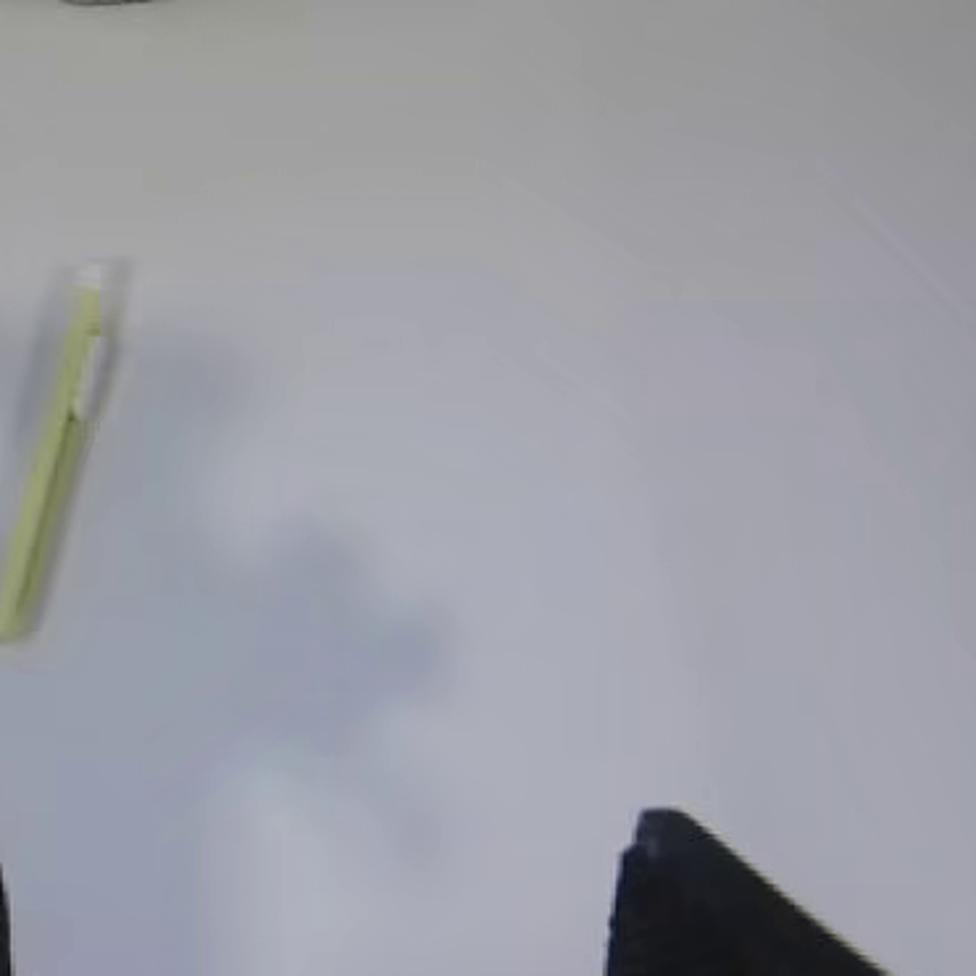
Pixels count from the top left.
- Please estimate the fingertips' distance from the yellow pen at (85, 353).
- ~0.315 m
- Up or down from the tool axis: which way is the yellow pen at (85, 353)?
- down
